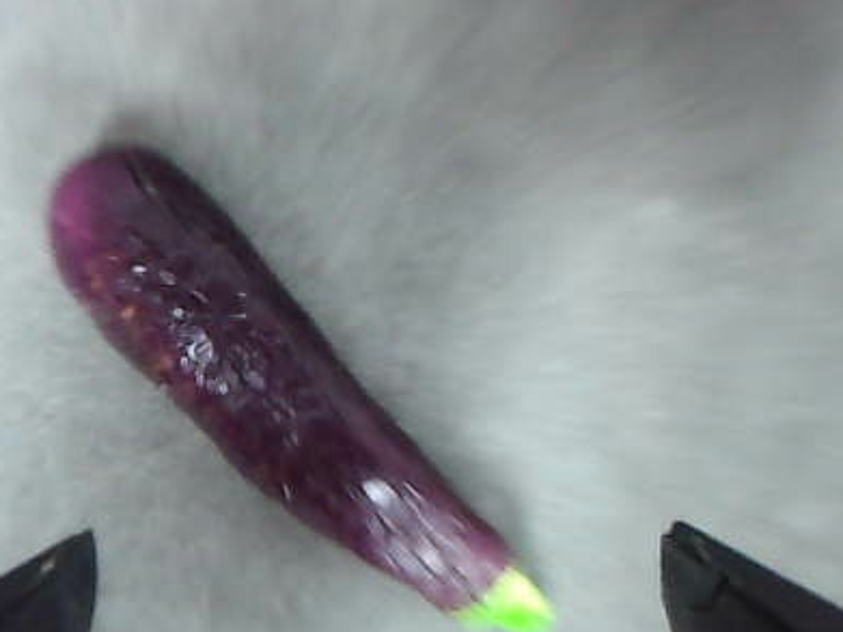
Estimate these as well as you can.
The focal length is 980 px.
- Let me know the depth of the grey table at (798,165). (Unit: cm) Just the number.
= 28.3
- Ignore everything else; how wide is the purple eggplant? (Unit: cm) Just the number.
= 3.8
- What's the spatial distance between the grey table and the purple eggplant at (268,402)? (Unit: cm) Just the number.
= 16.7
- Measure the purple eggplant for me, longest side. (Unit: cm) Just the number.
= 15.6
